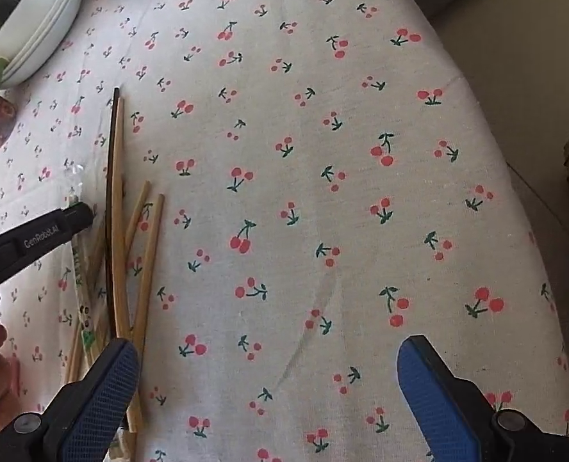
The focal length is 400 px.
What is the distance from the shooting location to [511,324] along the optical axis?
0.147 m

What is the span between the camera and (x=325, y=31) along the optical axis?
0.730 feet

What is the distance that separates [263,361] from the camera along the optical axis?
0.188 meters

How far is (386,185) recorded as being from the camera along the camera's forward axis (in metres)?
0.186

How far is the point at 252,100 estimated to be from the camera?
230 mm

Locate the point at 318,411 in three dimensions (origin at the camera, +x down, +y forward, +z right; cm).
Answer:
(8.4, 17.0, 1.6)

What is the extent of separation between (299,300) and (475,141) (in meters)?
0.116

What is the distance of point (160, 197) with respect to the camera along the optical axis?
23.4 cm

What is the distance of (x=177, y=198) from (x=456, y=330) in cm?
17.0

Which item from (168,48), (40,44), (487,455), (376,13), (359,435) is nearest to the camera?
(487,455)

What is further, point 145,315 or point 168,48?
point 168,48

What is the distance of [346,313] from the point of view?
17.8 centimetres

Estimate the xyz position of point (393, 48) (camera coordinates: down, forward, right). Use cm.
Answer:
(-10.4, 20.3, 6.3)

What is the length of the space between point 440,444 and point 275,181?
0.516ft

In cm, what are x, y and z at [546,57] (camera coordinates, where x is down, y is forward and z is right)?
(-25.7, 44.8, 39.0)

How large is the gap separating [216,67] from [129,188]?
10.0cm

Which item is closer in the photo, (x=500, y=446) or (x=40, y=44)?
(x=500, y=446)

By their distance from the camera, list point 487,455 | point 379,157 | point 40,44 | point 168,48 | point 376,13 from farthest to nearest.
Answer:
point 40,44
point 168,48
point 376,13
point 379,157
point 487,455

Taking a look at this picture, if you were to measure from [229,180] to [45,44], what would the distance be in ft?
0.925

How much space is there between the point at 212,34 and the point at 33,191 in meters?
0.203

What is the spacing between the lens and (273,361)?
7.30 inches

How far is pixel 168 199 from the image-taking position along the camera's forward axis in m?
0.235

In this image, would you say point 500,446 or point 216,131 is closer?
point 500,446
